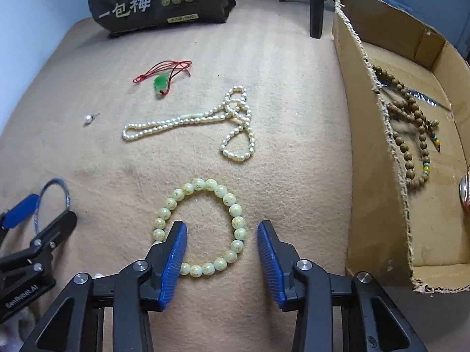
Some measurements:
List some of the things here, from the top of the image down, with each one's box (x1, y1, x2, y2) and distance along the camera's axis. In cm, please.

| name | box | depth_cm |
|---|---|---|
| green pendant | [154, 74, 169, 95] | 18.3 |
| pearl necklace | [122, 86, 255, 162] | 15.6 |
| pearl necklace | [152, 178, 247, 278] | 11.2 |

